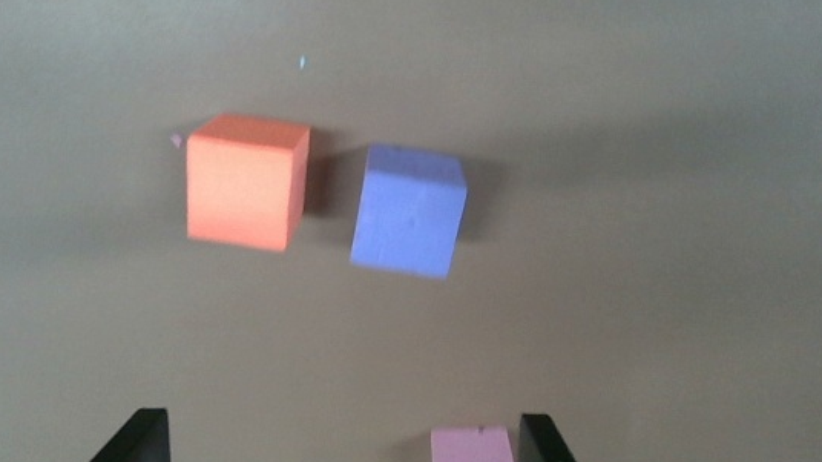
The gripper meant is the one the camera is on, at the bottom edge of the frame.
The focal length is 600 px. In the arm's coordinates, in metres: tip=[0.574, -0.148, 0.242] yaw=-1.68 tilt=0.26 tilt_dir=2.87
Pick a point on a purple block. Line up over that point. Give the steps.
Purple block: pixel (413, 197)
Spot straight below the gripper: (377, 211)
Offset right in the picture ≈ 0.021 m
Offset up in the picture ≈ 0.009 m
Picture right, in the arm's axes = (cos(yaw), sin(yaw)) = (cos(-1.68), sin(-1.68)) = (-0.109, -0.994)
Picture up, in the arm's axes = (-sin(yaw), cos(yaw)) = (0.994, -0.109)
Move = offset right × picture right + offset up × picture up = 0.021 × (-0.109, -0.994) + 0.009 × (0.994, -0.109) = (0.007, -0.022) m
Goal = tip + move = (0.574, -0.148) + (0.007, -0.022) = (0.581, -0.170) m
Distance to move = √(0.007² + (-0.022)²) = 0.023 m
Lined up before the move (within 0.02 m)? 0.023 ≥ 0.02, so no
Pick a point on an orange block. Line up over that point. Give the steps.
Orange block: pixel (246, 161)
Spot straight below the gripper: (377, 211)
Offset right in the picture ≈ -0.075 m
Offset up in the picture ≈ 0.030 m
Picture right, in the arm's axes = (cos(yaw), sin(yaw)) = (cos(-1.68), sin(-1.68)) = (-0.109, -0.994)
Picture up, in the arm's axes = (-sin(yaw), cos(yaw)) = (0.994, -0.109)
Move = offset right × picture right + offset up × picture up = -0.075 × (-0.109, -0.994) + 0.030 × (0.994, -0.109) = (0.038, 0.071) m
Goal = tip + move = (0.574, -0.148) + (0.038, 0.071) = (0.612, -0.077) m
Distance to move = √(0.038² + 0.071²) = 0.081 m
Lined up before the move (within 0.02 m)? 0.081 ≥ 0.02, so no
